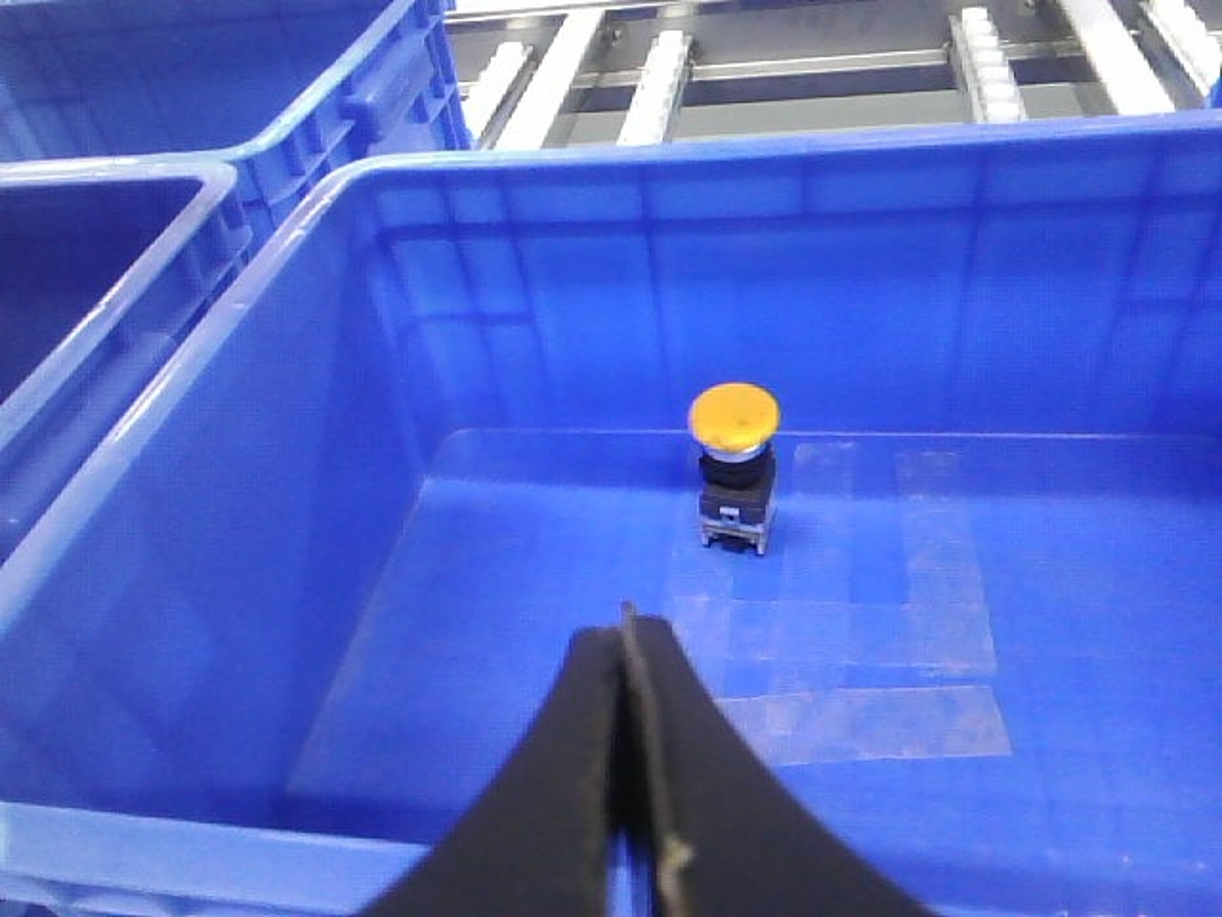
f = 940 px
The breadth of the yellow button at column 736, row 415 is about 3.7 cm.
Between the blue box at column 291, row 612 and the metal bar at column 531, row 119, the object deeper in the scene is the metal bar.
The distance from the metal bar at column 531, row 119 to the yellow button at column 736, row 415 is 50.5 cm.
